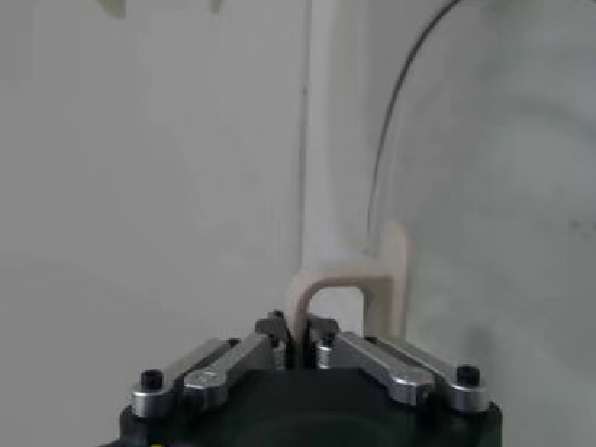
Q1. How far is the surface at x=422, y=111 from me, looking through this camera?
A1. 299 millimeters

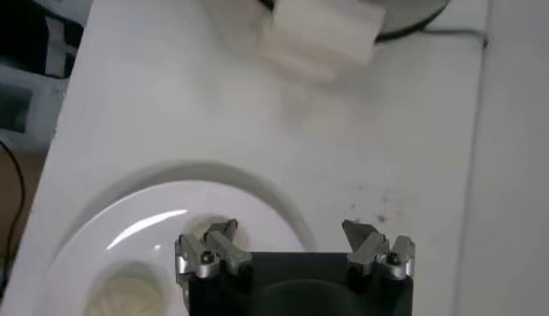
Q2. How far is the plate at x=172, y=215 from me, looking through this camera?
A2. 344 millimeters

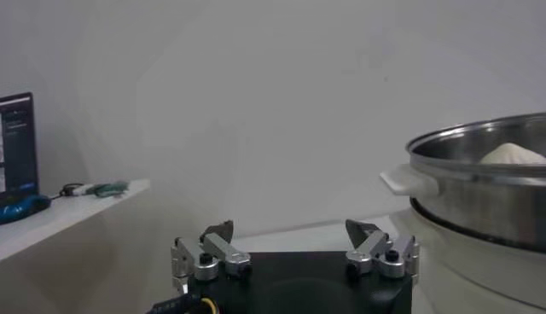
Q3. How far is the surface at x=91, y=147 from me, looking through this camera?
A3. 734 millimeters

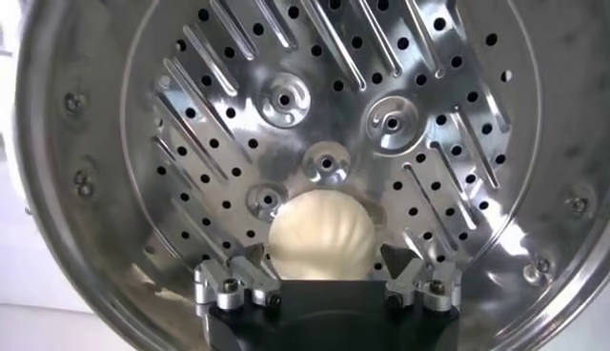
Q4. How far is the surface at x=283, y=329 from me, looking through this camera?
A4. 130 millimeters

